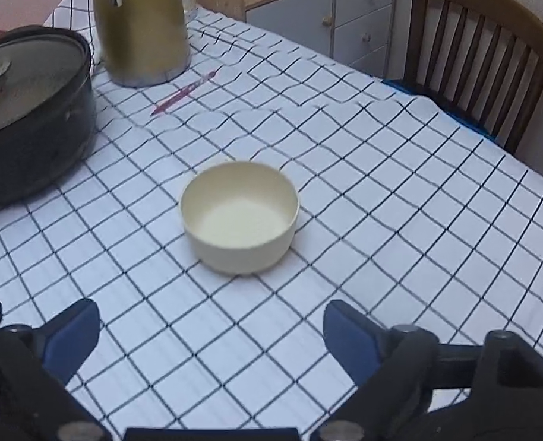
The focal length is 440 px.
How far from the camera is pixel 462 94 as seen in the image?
1130mm

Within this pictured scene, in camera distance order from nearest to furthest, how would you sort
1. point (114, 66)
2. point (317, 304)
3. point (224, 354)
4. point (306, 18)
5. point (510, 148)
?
point (224, 354) < point (317, 304) < point (114, 66) < point (306, 18) < point (510, 148)

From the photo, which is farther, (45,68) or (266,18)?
(266,18)

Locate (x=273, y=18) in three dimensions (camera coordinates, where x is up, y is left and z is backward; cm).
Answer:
(41.6, -1.2, -84.3)

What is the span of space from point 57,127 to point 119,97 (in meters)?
0.196

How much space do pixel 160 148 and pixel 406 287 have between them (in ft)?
1.106

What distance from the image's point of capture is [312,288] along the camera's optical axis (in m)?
0.412

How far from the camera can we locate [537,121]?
3.346 ft

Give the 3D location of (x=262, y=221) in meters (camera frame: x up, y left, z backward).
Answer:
(-0.001, 0.010, -0.458)

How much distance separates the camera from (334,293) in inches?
16.11

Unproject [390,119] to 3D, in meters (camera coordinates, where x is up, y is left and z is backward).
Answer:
(0.136, -0.164, -0.576)

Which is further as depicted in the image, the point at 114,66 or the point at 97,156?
the point at 114,66

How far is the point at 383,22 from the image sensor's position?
116.5 centimetres

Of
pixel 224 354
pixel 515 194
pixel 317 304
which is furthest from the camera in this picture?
pixel 515 194

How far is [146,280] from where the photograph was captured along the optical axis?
415 mm

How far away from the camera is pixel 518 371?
0.080 meters

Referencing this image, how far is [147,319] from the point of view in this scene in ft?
1.273

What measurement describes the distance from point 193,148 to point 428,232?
29.7cm

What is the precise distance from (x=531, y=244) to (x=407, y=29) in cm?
95.1

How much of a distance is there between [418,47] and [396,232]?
914mm

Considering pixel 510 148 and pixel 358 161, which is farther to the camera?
pixel 510 148

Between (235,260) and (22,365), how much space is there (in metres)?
0.321

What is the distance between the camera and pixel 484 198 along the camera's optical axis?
1.597 feet
